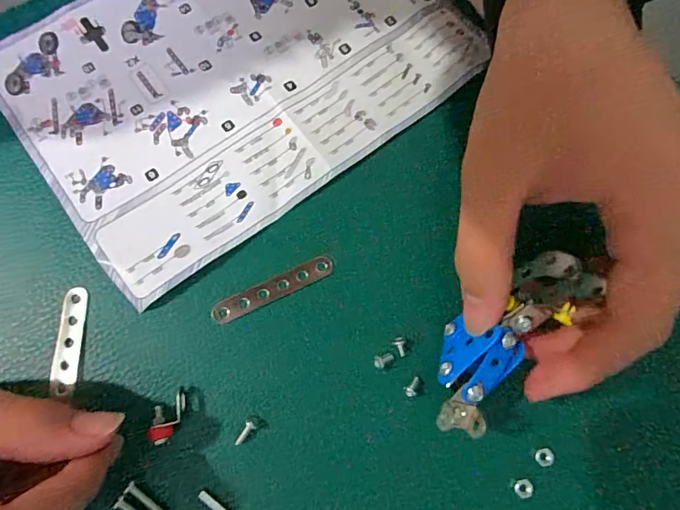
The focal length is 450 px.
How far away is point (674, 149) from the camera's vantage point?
0.14 meters

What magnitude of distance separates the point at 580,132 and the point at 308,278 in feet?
0.41

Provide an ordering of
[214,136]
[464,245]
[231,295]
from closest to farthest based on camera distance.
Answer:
[464,245] → [231,295] → [214,136]

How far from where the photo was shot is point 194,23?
0.808 feet

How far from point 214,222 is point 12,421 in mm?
110

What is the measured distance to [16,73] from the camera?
0.774 ft

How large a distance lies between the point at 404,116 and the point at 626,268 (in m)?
0.13

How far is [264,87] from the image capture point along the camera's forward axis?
237mm

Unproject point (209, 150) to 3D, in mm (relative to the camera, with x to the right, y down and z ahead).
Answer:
(-66, -53, 229)

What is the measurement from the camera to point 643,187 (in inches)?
5.67

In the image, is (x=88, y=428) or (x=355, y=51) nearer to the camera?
(x=88, y=428)

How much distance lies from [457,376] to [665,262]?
0.268 ft

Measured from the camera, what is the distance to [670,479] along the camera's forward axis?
23.1 centimetres

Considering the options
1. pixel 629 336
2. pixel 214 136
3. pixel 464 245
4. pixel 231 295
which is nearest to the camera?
pixel 629 336

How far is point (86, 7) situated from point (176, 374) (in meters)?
0.20

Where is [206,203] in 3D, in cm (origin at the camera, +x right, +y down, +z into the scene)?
(-6.6, -2.5, 22.2)

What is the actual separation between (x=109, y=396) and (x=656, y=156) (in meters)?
0.23

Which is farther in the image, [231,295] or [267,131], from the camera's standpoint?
[267,131]

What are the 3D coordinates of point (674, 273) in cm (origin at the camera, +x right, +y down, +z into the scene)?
(10.6, 0.6, 14.3)

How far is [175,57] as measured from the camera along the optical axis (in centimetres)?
24.1

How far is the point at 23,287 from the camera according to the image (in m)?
0.24

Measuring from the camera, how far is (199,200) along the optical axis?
0.727ft

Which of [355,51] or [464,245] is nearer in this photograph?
[464,245]
